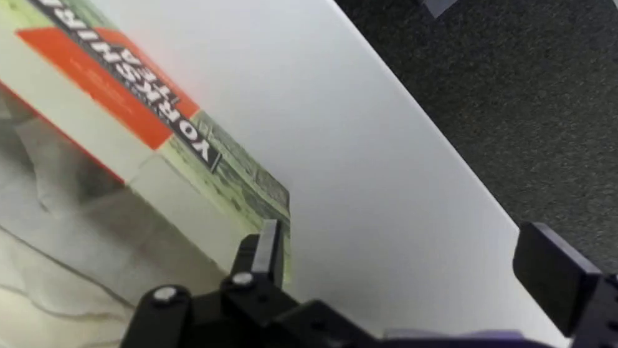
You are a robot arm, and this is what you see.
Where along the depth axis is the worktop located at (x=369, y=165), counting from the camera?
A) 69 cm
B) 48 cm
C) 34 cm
C) 34 cm
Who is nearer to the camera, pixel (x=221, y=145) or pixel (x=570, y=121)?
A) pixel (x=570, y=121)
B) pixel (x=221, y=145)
B) pixel (x=221, y=145)
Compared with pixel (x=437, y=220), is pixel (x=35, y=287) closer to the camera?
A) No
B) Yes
B) Yes
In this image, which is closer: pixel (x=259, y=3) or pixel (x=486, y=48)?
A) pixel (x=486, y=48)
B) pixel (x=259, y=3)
B) pixel (x=259, y=3)
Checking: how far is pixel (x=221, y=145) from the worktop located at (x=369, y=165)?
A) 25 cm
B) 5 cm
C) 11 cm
C) 11 cm
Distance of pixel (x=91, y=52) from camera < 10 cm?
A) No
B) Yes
A) No
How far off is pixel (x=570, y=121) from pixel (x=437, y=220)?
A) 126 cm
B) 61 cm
A) 126 cm
